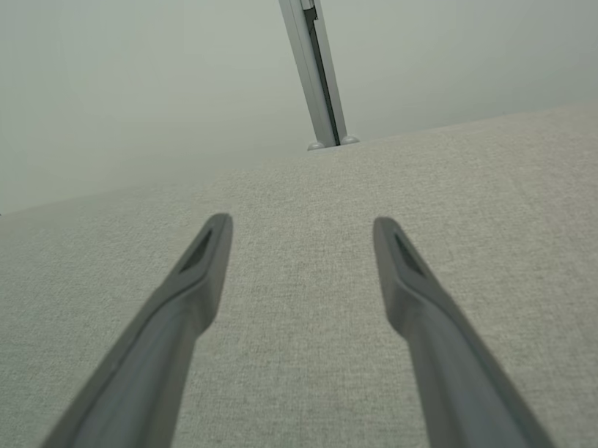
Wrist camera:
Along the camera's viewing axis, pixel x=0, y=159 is 0.91 m out.
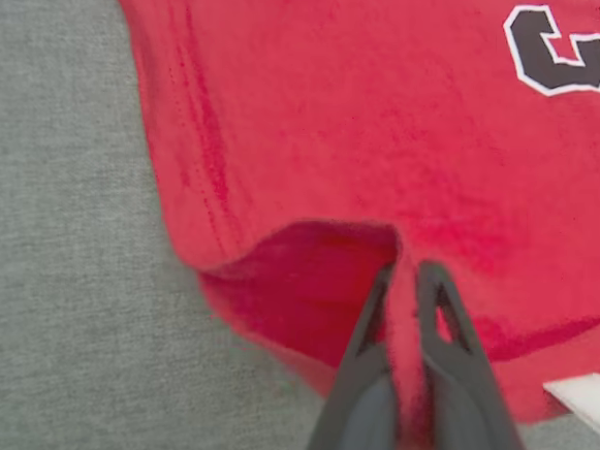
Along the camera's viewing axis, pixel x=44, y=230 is 0.17 m out.
